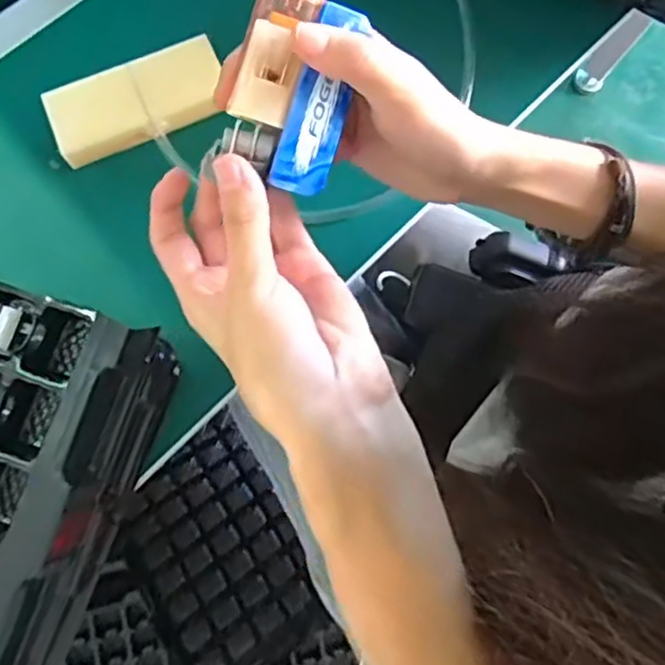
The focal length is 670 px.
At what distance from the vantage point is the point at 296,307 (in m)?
0.269

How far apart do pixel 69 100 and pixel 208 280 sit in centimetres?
21.4

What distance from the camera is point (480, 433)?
1.546ft

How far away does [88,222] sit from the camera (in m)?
0.452

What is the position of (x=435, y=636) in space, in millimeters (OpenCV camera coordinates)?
(39, 112, 298)

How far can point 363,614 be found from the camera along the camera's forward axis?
0.293 m

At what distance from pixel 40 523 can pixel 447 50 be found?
1.366 ft

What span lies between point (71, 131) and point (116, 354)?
178 mm

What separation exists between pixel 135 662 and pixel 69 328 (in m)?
0.693

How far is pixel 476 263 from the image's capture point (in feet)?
1.845

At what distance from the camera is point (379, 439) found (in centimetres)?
27.2

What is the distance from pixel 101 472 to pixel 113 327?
0.261 feet

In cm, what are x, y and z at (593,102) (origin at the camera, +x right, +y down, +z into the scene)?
(51.9, -46.3, 128.4)

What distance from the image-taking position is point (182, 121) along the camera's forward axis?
44.2cm

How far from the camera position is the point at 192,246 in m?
0.306

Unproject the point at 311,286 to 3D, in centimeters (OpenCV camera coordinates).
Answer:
(-0.9, -2.3, 29.8)

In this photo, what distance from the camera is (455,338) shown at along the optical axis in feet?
1.765
